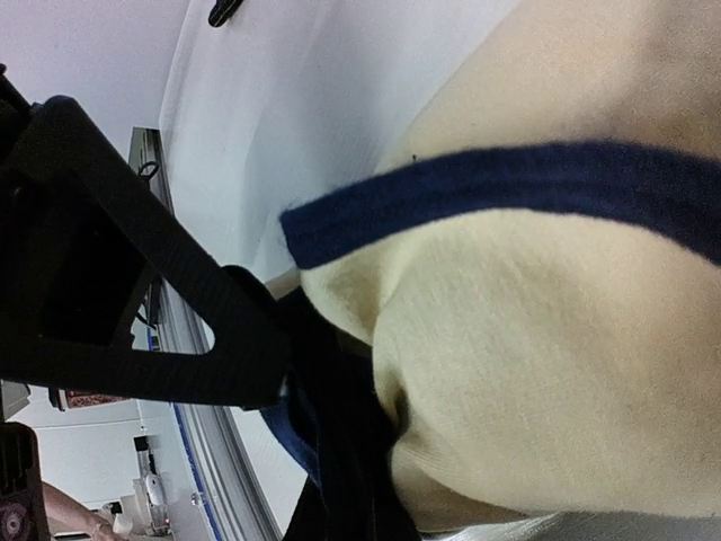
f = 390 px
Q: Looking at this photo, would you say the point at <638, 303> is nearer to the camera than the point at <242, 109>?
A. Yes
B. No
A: A
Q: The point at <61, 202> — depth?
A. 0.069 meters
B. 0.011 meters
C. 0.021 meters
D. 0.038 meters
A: A
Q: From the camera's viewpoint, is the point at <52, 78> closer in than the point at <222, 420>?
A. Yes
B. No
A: B
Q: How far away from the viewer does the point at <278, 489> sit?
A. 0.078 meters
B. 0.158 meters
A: B
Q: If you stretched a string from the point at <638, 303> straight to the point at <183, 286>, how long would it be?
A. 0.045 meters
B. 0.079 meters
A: B
